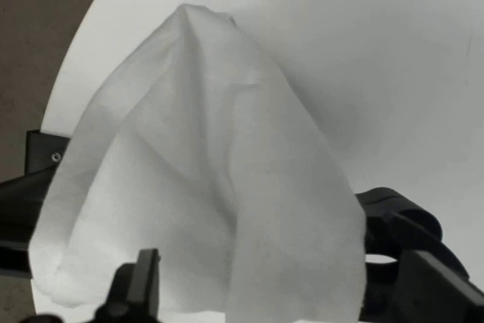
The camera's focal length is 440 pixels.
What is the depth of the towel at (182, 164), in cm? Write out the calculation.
Physical span ≈ 13.8 cm
Edge pixels: (68, 145), (354, 193)
Span in pixels = √((354 - 68)² + (193 - 145)²) = 290 px
Depth = focal length × physical span / span in pixels = 440 × 13.8 / 290 = 20.9 cm
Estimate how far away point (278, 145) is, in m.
0.198
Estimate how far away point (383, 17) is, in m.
0.369
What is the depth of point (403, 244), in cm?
17.5
